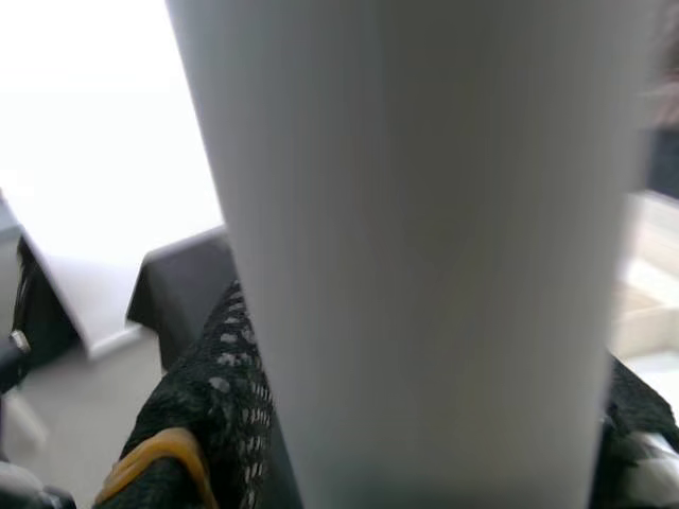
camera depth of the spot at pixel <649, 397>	6 centimetres
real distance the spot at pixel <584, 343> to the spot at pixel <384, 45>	5 centimetres
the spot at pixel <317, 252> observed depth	5 centimetres
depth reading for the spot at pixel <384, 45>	4 centimetres
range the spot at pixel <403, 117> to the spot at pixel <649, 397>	6 centimetres
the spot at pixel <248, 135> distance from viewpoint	5 centimetres
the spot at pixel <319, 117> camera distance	4 centimetres
